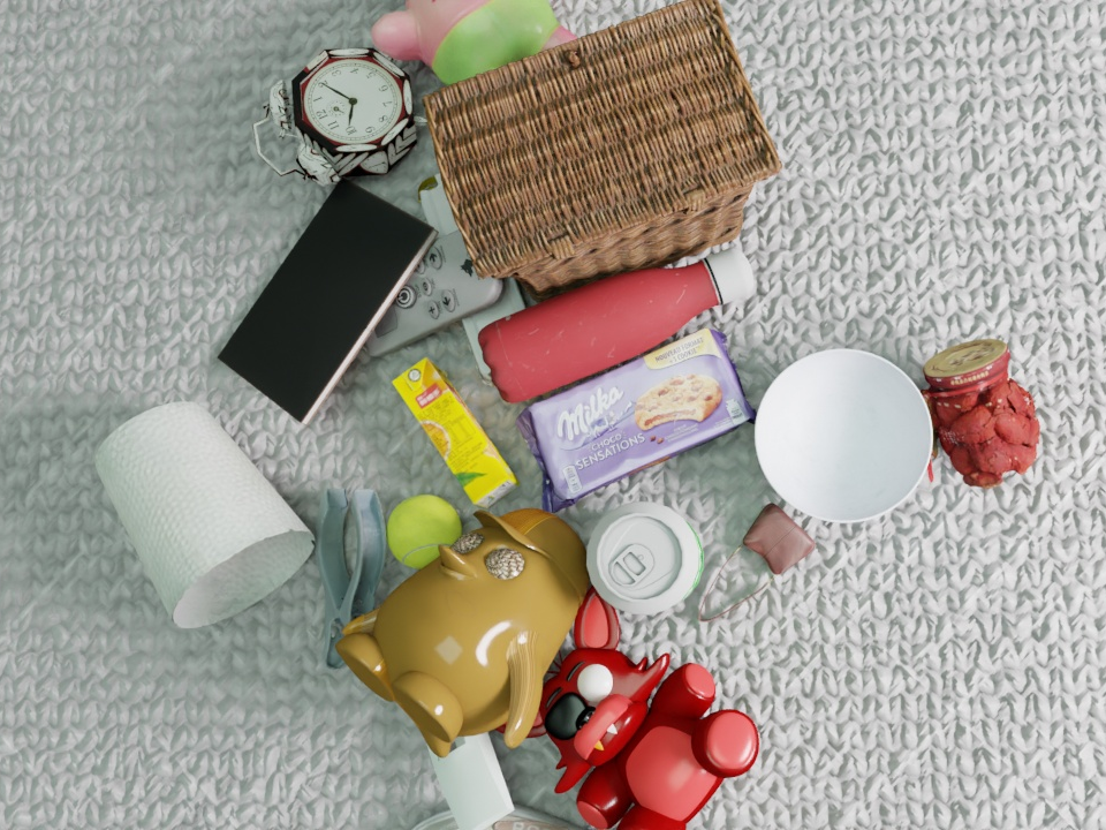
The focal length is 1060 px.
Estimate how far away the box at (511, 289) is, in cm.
97.6
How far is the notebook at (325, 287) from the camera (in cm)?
97.3
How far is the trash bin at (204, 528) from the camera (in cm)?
92.5
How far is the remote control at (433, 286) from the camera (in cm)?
96.1
